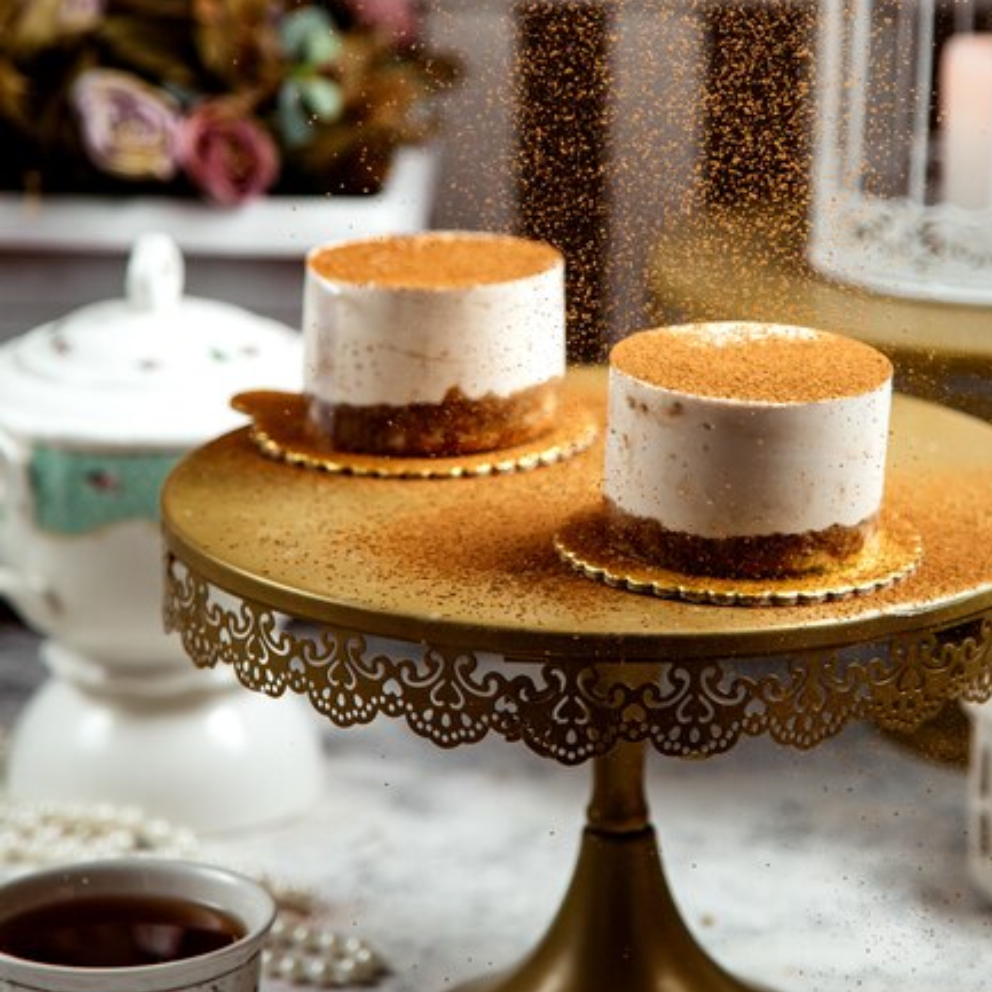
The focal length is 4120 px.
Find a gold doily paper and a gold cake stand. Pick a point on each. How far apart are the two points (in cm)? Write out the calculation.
Gold doily paper: at (319, 457), depth ~ 126.8 cm
Gold cake stand: at (603, 695), depth ~ 116.8 cm
Difference in the image plane ~ 11.0 cm
Depth difference = 126.8 - 116.8 = 10.0 cm
Distance = sqrt(difference in the image plane**2 + depth difference**2) = sqrt(11.0**2 + 10.0**2) = 14.9 cm
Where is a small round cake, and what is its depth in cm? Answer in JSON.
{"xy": [745, 447], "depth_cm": 116.8}
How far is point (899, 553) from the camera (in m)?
1.20
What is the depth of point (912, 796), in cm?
156.9
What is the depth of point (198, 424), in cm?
147.3
